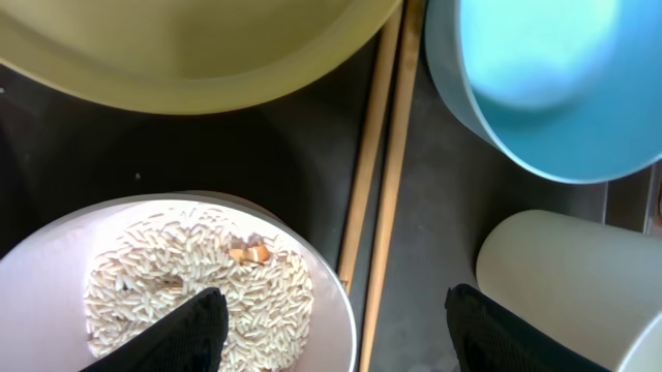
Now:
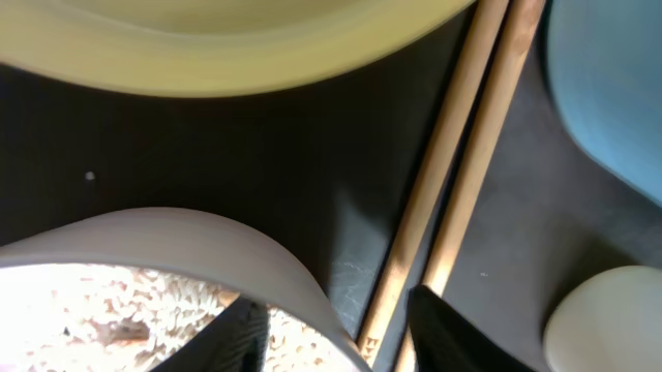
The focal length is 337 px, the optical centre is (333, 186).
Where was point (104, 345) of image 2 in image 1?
[153, 293]
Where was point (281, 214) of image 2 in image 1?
[268, 191]
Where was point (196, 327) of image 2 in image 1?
[215, 276]
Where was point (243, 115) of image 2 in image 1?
[236, 125]
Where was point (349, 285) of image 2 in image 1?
[322, 241]
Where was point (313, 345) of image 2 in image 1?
[300, 287]
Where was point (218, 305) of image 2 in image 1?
[230, 259]
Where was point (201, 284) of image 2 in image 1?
[216, 245]
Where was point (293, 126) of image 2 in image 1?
[270, 130]
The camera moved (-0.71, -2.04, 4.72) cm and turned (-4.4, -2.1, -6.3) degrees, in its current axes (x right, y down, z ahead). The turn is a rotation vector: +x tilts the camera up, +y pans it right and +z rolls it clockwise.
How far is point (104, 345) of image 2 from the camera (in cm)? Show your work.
In image 1: (153, 293)
Lens distortion: small
With the camera's turn undone = (153, 293) rotated by (4.4, 2.1, 6.3) degrees = (163, 245)
Parallax in y = 245 - 345 = -100 px
Pixels from centre = 245 - 186 = 59 px
Depth = (focal length * move down - pixels from centre * move ahead) / parallax = (337 * (-2.04) - 59 * 4.72) / (-100) = (-687.48 - 278.48) / (-100) = -965.96 / (-100) = 9.7 cm
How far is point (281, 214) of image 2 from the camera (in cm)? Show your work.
In image 1: (268, 191)
Lens distortion: small
With the camera's turn undone = (268, 191) rotated by (4.4, 2.1, 6.3) degrees = (282, 159)
Parallax in y = 159 - 214 = -55 px
Pixels from centre = 159 - 186 = -27 px
Depth = (focal length * move down - pixels from centre * move ahead) / parallax = (337 * (-2.04) - (-27) * 4.72) / (-55) = (-687.48 - (-127.44)) / (-55) = -560.04 / (-55) = 10.2 cm
